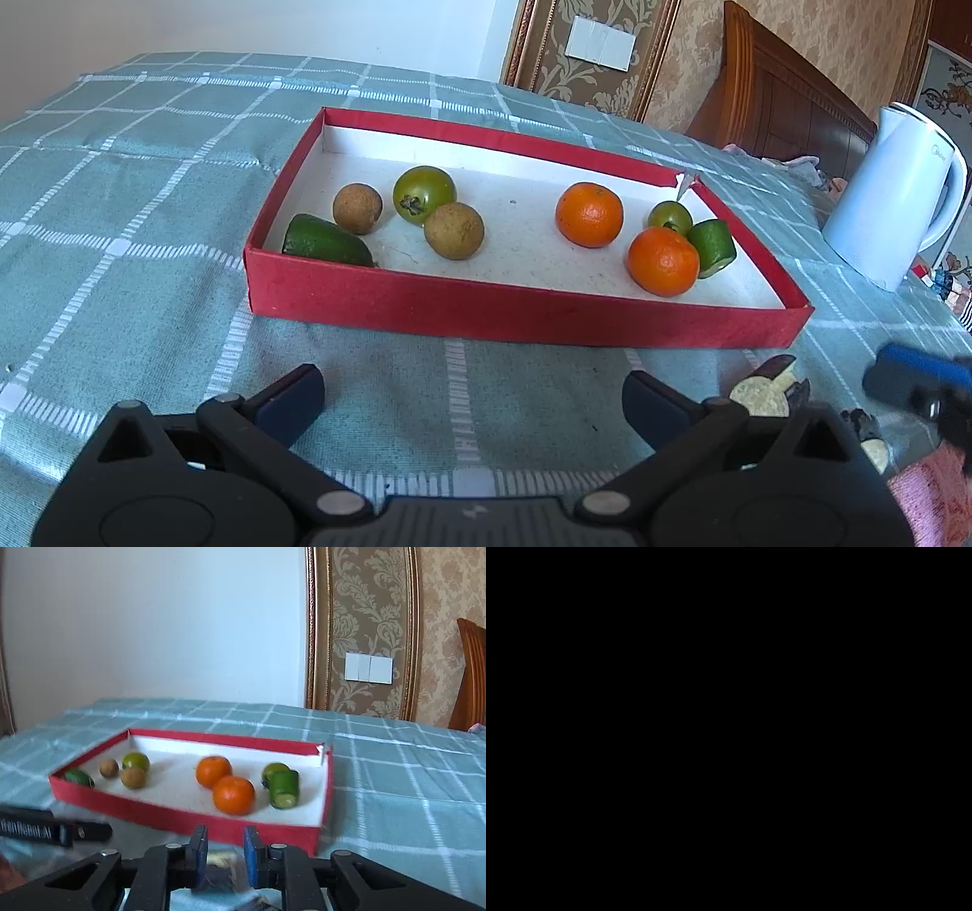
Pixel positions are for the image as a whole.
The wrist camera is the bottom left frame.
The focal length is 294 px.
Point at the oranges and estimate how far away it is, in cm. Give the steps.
Position in the image: (233, 795)
Edges: (212, 793), (254, 798)
Apparent size = √((254 − 212)² + (798 − 793)²) = 42 px
Physical size ≈ 4.3 cm
Depth = focal length × physical size / apparent size = 294 × 4.3 / 42 = 30.1 cm
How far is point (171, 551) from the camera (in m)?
0.789
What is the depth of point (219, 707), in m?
0.701
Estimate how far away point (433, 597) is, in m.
0.736
